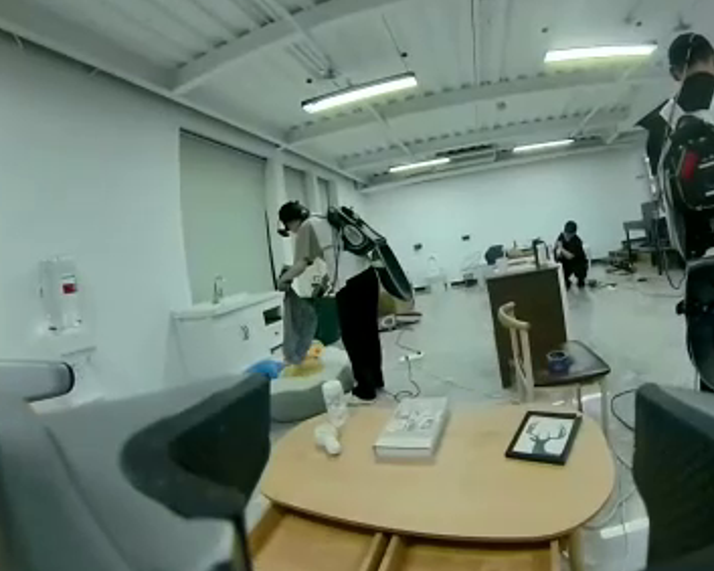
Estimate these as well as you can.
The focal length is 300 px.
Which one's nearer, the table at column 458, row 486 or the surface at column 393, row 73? It looks like the table at column 458, row 486 is nearer.
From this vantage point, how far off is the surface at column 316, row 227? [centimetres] It's about 210.1 cm away.
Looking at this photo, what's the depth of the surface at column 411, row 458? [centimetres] The surface at column 411, row 458 sits about 82.5 cm away.
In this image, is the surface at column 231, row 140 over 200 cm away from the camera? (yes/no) yes
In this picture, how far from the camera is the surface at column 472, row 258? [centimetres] That's 476.0 cm.
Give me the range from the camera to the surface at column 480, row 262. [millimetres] Depth: 4736 mm.
